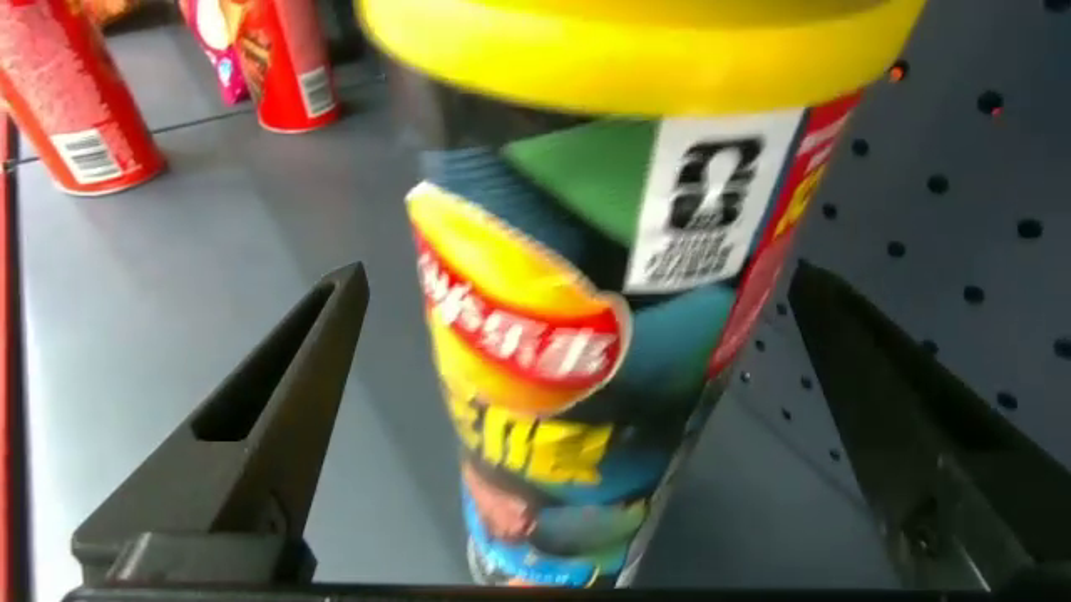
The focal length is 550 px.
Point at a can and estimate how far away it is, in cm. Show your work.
Position in the image: (276, 35)
Opposite edges: (243, 72), (325, 48)
Size in pixels = √((325 - 243)² + (72 - 48)²) = 85 px
Actual size ≈ 6.1 cm
Depth = focal length · actual size / size in pixels = 550 · 6.1 / 85 = 39.5 cm
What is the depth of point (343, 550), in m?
0.216
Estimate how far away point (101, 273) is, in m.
0.318
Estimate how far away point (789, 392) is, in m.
0.250
